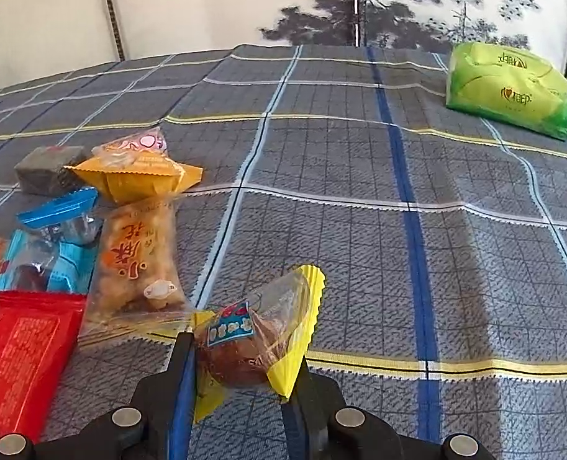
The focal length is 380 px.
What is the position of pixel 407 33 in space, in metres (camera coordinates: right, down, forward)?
(0.242, -0.368, 0.628)

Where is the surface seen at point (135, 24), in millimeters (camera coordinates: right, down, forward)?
(-297, -438, 675)

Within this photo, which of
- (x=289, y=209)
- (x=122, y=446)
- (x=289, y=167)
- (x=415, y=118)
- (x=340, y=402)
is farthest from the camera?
(x=415, y=118)

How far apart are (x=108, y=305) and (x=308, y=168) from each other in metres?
0.16

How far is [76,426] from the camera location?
12.2 centimetres

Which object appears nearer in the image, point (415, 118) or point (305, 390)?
point (305, 390)

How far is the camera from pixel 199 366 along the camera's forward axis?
0.10 m

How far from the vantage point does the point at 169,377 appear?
0.09 metres

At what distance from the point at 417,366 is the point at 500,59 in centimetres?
32.2

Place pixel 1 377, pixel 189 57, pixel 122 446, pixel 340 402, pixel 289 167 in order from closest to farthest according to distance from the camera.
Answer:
1. pixel 122 446
2. pixel 340 402
3. pixel 1 377
4. pixel 289 167
5. pixel 189 57

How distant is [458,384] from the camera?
0.438 feet

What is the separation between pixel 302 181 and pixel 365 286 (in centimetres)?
9.4

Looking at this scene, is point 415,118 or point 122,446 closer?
point 122,446

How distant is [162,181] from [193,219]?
0.03 m

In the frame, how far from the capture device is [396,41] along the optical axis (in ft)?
2.09

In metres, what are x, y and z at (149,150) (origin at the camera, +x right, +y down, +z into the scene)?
(-0.084, -0.052, 0.229)

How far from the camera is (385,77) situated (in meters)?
0.41

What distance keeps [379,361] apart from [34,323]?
0.511ft

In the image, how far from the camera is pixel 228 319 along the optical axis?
0.10 m

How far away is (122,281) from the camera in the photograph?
16.3 centimetres

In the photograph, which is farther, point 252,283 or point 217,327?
point 252,283

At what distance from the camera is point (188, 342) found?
0.11m

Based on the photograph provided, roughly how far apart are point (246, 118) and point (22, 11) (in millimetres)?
788
